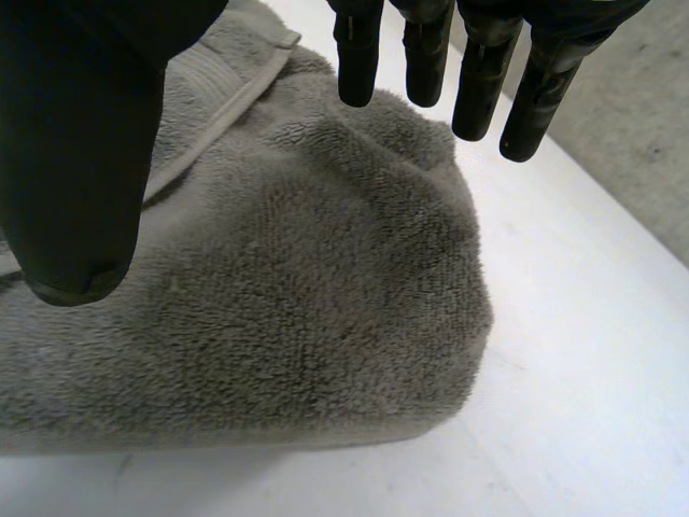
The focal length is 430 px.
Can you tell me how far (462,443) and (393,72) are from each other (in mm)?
404

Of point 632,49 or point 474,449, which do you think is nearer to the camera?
point 474,449

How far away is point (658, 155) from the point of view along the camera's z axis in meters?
0.565

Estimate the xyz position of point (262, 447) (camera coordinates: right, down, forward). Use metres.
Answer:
(-0.030, 0.073, 0.160)

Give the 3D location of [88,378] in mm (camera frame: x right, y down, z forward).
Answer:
(-91, 44, 151)

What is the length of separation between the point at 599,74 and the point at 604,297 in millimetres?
379

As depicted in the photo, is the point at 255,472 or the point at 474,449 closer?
the point at 255,472

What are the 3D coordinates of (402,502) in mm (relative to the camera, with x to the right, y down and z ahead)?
(25, 101, 172)

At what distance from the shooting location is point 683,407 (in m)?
0.321

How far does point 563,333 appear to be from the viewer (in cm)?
30.5

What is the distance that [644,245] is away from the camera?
53.8 centimetres

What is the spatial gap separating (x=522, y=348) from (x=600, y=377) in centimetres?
7.2

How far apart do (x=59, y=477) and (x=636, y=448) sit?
0.309 meters

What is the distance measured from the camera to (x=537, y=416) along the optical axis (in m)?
0.239

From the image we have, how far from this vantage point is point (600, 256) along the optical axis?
433 mm

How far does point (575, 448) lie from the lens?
0.781ft

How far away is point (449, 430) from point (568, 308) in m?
0.184

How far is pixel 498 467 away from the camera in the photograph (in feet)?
0.670

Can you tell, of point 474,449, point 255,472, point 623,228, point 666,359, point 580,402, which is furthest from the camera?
point 623,228

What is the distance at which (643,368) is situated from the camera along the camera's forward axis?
1.078 ft

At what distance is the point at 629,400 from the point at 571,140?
0.456m

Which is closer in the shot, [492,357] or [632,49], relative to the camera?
[492,357]

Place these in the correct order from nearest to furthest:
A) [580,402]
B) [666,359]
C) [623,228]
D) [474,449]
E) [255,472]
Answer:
[255,472]
[474,449]
[580,402]
[666,359]
[623,228]
